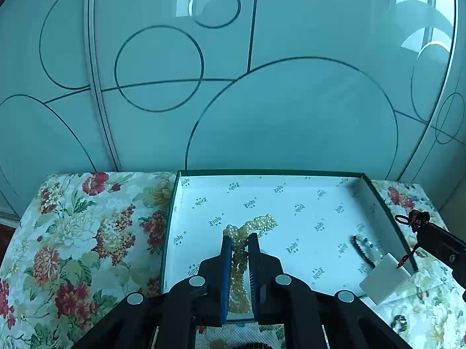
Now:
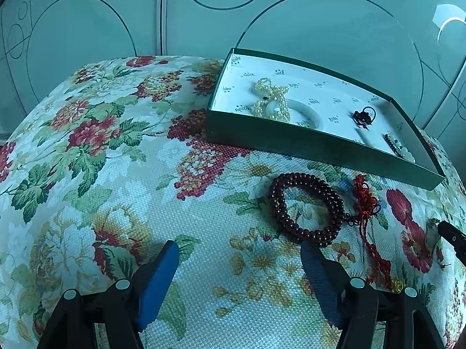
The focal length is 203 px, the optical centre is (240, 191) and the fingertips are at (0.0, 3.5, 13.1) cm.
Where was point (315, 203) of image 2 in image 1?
out of view
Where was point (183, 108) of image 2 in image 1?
[140, 276]
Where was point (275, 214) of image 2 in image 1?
out of view
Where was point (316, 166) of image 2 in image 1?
[268, 327]
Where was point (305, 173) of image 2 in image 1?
[256, 342]
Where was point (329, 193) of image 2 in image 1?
out of view
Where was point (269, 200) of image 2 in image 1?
out of view
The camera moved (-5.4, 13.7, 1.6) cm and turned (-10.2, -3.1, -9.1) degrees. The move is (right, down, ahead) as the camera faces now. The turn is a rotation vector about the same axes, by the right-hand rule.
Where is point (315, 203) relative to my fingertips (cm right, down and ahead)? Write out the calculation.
Match in image 1: out of view, so can't triangulate
Depth ≈ 15.9 cm
Right of the camera ≈ 6.2 cm
Down from the camera ≈ 1.0 cm
From the fingertips = (right, down, depth) - fingertips = (6.2, 1.0, 15.9) - (0.0, 3.5, 13.1) = (6.2, -2.5, 2.8) cm
If I closed now, would that point be between the fingertips? no
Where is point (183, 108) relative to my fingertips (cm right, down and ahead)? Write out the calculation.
Match in image 1: (140, 276)
Lens distortion: too large to triangulate
Depth ≈ 20.8 cm
Right of the camera ≈ -6.4 cm
Down from the camera ≈ -9.3 cm
From the fingertips = (right, down, depth) - fingertips = (-6.4, -9.3, 20.8) - (0.0, 3.5, 13.1) = (-6.4, -12.8, 7.7) cm
If I closed now, would that point be between the fingertips? no
